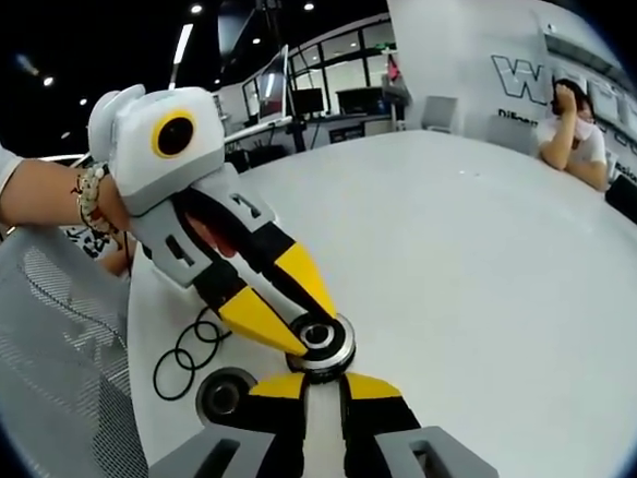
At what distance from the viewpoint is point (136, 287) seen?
223mm

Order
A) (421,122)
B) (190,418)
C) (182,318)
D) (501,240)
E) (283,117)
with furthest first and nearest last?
1. (421,122)
2. (283,117)
3. (501,240)
4. (182,318)
5. (190,418)

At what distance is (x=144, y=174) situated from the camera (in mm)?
94

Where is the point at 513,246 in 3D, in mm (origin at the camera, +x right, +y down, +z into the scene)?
(211, 2, 185)

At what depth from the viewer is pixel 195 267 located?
0.360 ft

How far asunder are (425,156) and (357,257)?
43.2cm

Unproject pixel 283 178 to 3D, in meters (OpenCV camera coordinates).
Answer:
(-0.073, -0.125, 0.462)

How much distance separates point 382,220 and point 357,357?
0.553 ft

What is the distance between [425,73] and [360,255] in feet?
8.402

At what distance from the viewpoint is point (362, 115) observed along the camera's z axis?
222.4 cm

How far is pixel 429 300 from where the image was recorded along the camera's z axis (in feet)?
0.499

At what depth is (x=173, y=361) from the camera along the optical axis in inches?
5.24

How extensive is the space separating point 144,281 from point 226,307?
0.222m

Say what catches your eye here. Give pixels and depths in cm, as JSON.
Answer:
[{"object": "wheel", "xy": [323, 336], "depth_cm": 12.1}]

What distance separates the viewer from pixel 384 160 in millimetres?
486

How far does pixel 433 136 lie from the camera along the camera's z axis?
788 millimetres

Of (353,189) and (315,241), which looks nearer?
(315,241)

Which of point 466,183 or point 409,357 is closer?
point 409,357
